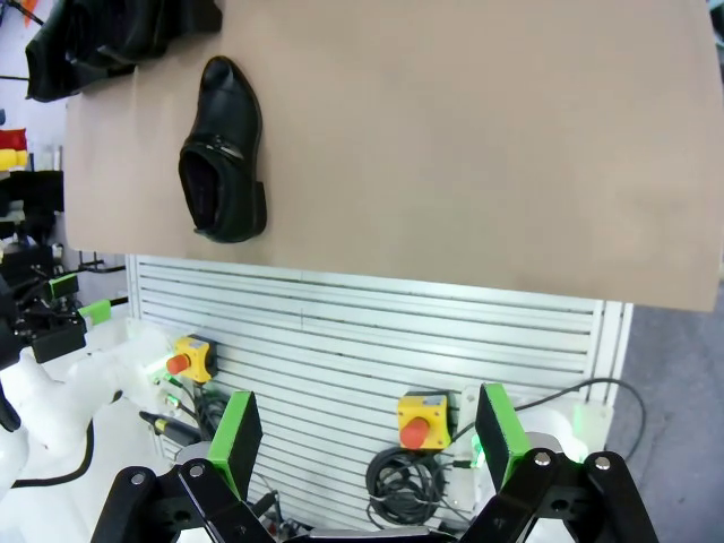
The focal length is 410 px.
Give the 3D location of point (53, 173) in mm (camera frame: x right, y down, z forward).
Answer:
(-1564, -540, 1612)

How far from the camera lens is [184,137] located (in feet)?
1.912

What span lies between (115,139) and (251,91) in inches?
14.02

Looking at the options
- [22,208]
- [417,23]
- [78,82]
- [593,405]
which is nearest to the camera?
[417,23]

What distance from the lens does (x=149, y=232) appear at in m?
0.650

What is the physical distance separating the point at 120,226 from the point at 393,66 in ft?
1.892

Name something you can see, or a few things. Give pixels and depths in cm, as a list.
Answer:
- plain tan table (476,147): 41.8 cm
- glossy black shoe (223,154): 46.6 cm

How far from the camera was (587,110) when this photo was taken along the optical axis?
361 mm

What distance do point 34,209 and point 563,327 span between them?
7.021 feet

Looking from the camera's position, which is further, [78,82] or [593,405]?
[78,82]

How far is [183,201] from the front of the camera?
60.4 cm

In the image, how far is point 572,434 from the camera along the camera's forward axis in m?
0.531

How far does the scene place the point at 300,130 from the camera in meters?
0.500

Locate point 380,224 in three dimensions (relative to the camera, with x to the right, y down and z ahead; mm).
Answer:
(22, -65, 479)

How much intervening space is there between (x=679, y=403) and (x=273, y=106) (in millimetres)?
1501

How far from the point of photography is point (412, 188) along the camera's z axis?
17.95 inches

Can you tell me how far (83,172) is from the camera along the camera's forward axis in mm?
725

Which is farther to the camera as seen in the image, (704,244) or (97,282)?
(97,282)
